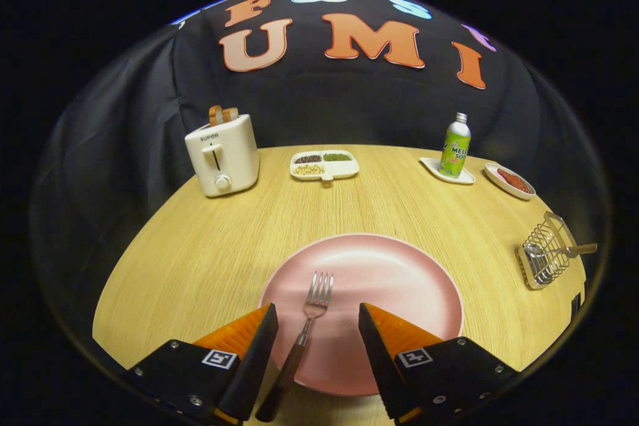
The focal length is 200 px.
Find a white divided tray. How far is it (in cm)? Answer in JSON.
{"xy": [339, 169], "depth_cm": 43.2}
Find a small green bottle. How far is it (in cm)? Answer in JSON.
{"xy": [457, 132], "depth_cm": 32.8}
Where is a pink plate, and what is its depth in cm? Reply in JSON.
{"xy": [387, 274], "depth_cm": 22.0}
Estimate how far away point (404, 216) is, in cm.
31.5
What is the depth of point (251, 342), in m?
0.09
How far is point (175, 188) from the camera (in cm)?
70.7
